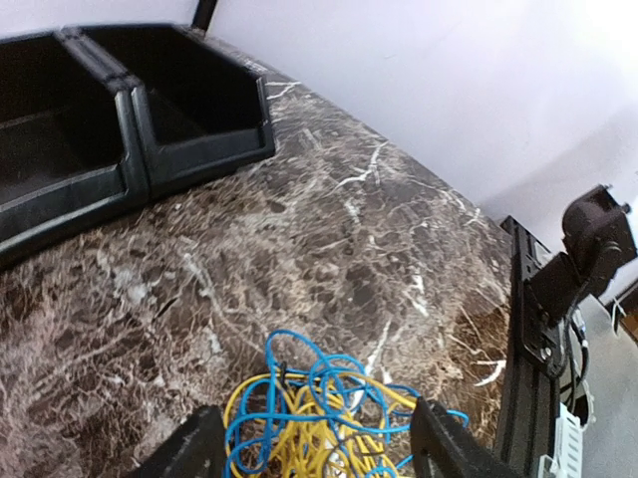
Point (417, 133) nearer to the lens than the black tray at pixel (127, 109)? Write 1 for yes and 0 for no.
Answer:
0
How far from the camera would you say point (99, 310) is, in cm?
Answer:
It's 15.3 centimeters away.
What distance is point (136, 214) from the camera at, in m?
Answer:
Looks like 0.206 meters.
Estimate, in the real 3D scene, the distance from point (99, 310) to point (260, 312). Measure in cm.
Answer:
Roughly 9.3 centimeters in a straight line.
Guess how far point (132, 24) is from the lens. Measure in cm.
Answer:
24.0 centimeters or so.
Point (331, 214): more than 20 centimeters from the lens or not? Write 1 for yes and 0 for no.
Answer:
1
